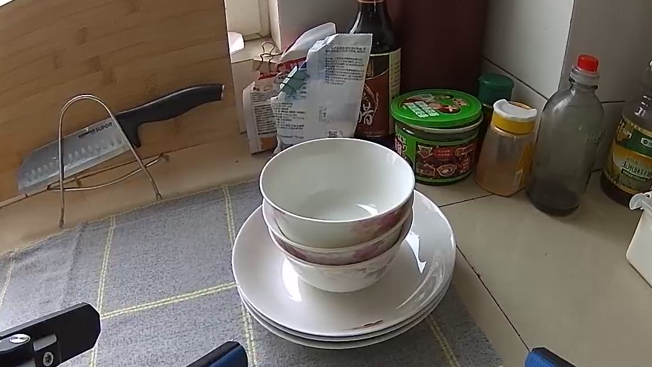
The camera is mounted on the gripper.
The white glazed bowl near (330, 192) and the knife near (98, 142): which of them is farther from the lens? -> The knife.
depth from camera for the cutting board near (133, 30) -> 38.6 centimetres.
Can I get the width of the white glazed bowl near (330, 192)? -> 10.6 centimetres.
